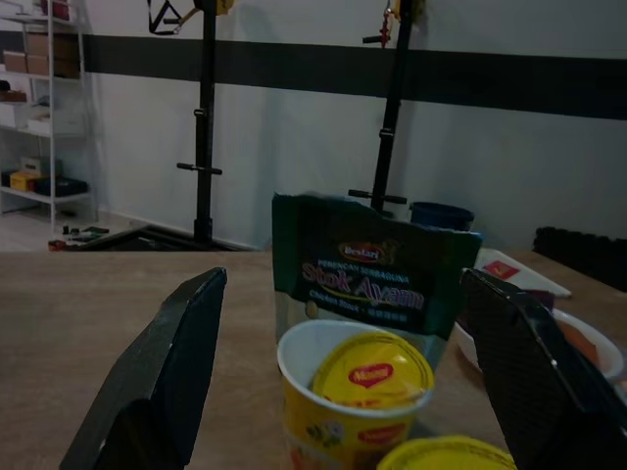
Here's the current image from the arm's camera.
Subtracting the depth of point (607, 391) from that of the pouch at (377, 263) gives 240 millimetres.
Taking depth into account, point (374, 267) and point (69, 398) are 256 millimetres apart.
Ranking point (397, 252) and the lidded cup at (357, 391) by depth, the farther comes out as point (397, 252).
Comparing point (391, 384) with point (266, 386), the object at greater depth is point (266, 386).
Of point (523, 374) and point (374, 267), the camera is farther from point (374, 267).
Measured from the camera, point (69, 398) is 291 millimetres away.
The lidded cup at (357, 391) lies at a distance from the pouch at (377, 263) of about 98 millimetres.
